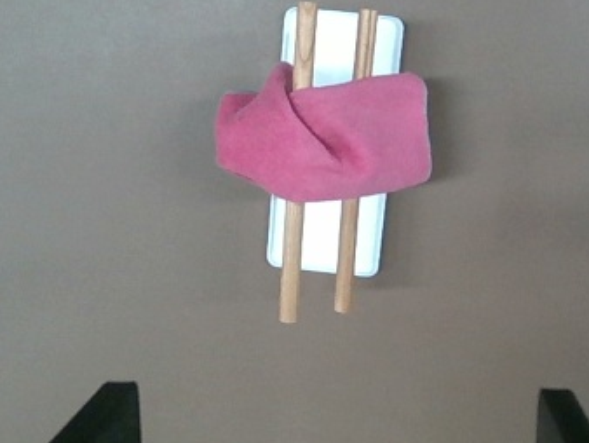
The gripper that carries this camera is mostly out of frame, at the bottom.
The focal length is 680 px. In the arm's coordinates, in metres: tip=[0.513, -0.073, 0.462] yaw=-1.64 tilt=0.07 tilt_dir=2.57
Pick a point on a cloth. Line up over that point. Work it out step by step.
Cloth: at (328, 138)
Where the gripper would land: (382, 188)
Error right in the image: about -0.038 m
Error up in the image: about 0.039 m
Image right, in the arm's axes = (cos(yaw), sin(yaw)) = (cos(-1.64), sin(-1.64)) = (-0.069, -0.998)
Image up, in the arm's axes = (-sin(yaw), cos(yaw)) = (0.998, -0.069)
Move = error right * image right + error up * image up = -0.038 * (-0.069, -0.998) + 0.039 * (0.998, -0.069) = (0.042, 0.035) m
Target = tip + move = (0.513, -0.073) + (0.042, 0.035) = (0.555, -0.038) m
Length of the move = sqrt(0.042^2 + 0.035^2) = 0.055 m
Already lined up (within 0.02 m)? 0.055 >= 0.02, so no
